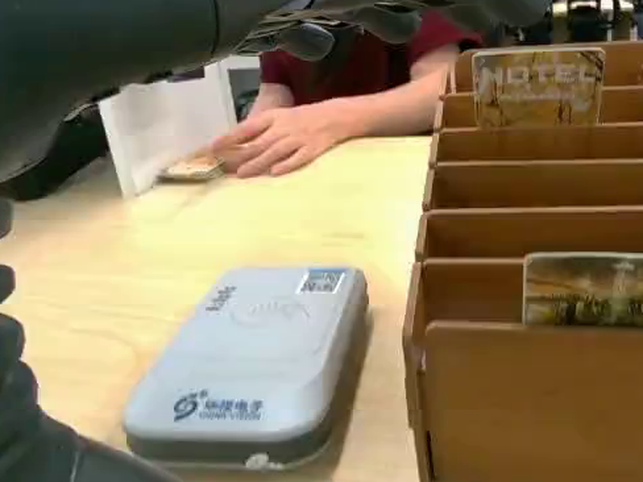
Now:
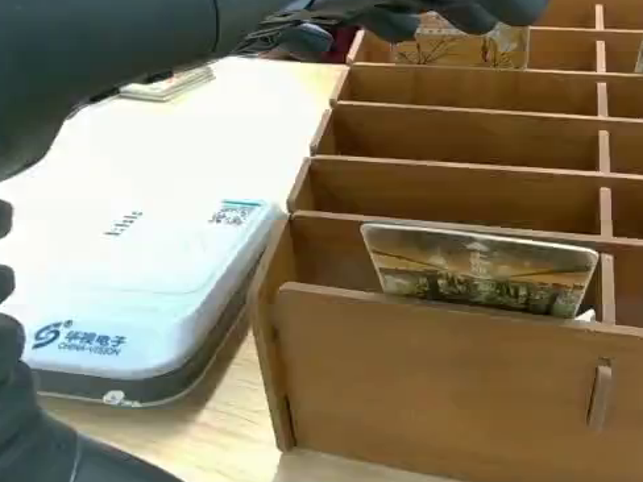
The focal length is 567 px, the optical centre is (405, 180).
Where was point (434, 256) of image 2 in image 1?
[581, 279]
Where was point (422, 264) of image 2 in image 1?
[568, 288]
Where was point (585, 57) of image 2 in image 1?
[641, 112]
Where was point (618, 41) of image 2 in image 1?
out of view
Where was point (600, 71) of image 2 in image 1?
out of view
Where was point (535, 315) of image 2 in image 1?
out of view
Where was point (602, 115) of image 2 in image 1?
out of view
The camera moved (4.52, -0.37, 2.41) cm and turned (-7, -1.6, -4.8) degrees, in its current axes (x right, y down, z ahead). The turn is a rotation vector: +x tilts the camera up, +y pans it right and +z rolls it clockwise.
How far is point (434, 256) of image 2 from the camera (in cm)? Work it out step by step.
In image 1: (581, 279)
Lens distortion: small
Without the rotation = (581, 279) rotated by (7, 1.6, 4.8) degrees = (590, 224)
Parallax in x = 590 − 434 = 156 px
Pixels from centre = 590 − 405 = 185 px
Depth = (focal length × move right − pixels from centre × move ahead) ÷ parallax = (567 × 4.52 − 185 × 2.41) ÷ 156 = (2562.84 − 445.85) ÷ 156 = 2116.99 ÷ 156 = 13.6 cm
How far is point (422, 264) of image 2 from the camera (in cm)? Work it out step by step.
In image 1: (568, 288)
Lens distortion: small
Without the rotation = (568, 288) rotated by (7, 1.6, 4.8) degrees = (576, 232)
Parallax in x = 576 − 422 = 154 px
Pixels from centre = 576 − 405 = 171 px
Depth = (focal length × move right − pixels from centre × move ahead) ÷ parallax = (567 × 4.52 − 171 × 2.41) ÷ 154 = (2562.84 − 412.11) ÷ 154 = 2150.73 ÷ 154 = 14.0 cm
